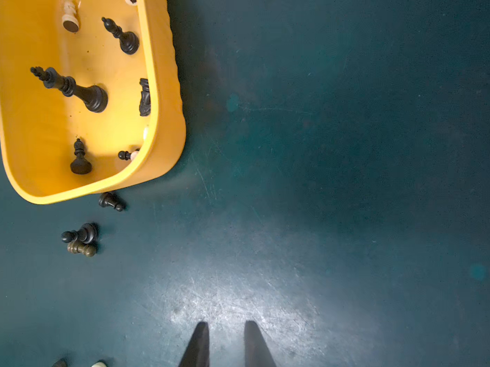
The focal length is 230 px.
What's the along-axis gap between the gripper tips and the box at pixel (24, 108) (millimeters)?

180 millimetres

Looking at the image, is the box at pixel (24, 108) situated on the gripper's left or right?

Left

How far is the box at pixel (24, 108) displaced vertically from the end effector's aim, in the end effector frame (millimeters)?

Up: 65 millimetres

